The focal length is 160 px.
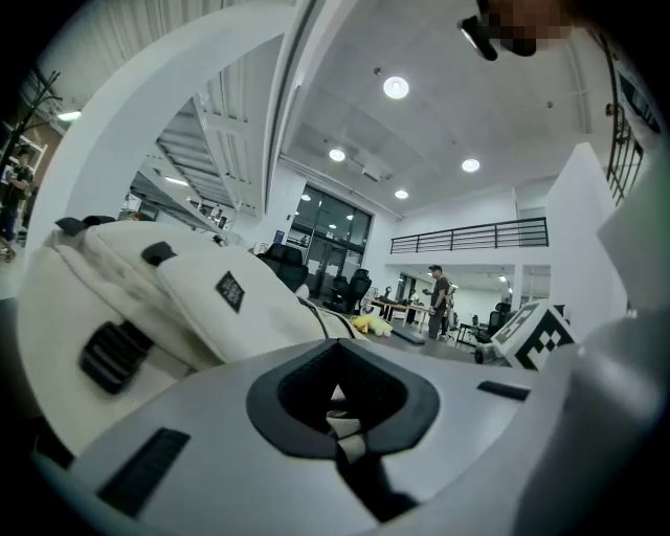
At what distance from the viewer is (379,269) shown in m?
7.141

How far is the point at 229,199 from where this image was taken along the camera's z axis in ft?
5.494

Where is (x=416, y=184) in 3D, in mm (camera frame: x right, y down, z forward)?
(3403, -3317, 5813)

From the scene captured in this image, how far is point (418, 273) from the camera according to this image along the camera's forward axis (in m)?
6.887

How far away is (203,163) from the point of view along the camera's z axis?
0.964 meters

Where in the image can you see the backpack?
(210,304)

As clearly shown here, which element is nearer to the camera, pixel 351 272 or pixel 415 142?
pixel 415 142

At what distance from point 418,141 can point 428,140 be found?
0.344 m

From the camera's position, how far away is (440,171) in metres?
4.721

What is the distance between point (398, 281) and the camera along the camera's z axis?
24.357ft

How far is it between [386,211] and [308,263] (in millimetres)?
4612

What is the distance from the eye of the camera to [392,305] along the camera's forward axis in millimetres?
3057

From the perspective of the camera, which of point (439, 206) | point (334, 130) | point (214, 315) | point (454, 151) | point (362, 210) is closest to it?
point (214, 315)

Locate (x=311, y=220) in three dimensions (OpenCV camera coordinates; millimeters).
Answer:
(-962, -1772, 6286)

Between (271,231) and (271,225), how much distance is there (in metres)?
0.232

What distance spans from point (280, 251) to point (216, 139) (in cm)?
244.2

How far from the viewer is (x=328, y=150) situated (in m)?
5.412

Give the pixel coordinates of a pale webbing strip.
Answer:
(341,427)

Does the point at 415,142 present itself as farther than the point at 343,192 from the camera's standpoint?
No
